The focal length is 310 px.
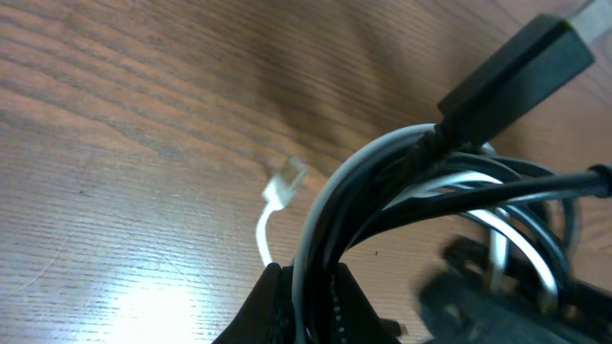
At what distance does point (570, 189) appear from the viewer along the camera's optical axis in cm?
8.3

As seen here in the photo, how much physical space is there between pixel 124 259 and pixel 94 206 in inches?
1.67

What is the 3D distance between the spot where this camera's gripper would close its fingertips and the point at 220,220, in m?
0.161

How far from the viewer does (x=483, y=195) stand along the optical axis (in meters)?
0.088

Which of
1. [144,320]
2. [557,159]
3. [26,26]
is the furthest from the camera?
[557,159]

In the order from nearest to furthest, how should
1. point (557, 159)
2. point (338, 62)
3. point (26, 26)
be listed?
point (26, 26) < point (338, 62) < point (557, 159)

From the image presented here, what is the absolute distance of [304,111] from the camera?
0.851ft

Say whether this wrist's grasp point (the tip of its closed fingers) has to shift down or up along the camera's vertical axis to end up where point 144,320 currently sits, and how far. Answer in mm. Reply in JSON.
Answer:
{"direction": "down", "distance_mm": 76}

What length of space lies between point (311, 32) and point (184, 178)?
0.155 metres

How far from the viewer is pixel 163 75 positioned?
0.717 feet

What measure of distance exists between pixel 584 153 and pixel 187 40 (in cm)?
49.4

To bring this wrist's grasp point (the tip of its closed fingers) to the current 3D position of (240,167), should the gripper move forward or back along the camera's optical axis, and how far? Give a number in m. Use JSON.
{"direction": "forward", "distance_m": 0.149}

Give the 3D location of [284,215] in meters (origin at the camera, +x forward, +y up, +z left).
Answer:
(0.261, -0.036, 0.020)

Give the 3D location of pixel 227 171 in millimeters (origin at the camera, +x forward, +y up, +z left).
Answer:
(240, 1, 63)

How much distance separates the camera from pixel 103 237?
0.214 meters

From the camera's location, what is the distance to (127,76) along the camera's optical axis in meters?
0.211

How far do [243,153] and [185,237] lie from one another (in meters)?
0.077

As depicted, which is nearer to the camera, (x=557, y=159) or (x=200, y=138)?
(x=200, y=138)

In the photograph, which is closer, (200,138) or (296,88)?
(200,138)

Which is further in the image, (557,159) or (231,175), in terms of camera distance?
(557,159)

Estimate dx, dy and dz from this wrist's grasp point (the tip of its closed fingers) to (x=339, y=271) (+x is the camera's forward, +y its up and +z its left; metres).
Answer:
(-0.012, 0.007, -0.009)

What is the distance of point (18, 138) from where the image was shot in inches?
7.56

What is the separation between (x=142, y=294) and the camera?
226 mm

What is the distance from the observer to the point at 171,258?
23.1 centimetres

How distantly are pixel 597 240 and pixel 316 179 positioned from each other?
1.455ft

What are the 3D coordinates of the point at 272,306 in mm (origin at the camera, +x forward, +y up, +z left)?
(68, -29, 8)

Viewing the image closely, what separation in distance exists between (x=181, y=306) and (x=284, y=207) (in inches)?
4.30
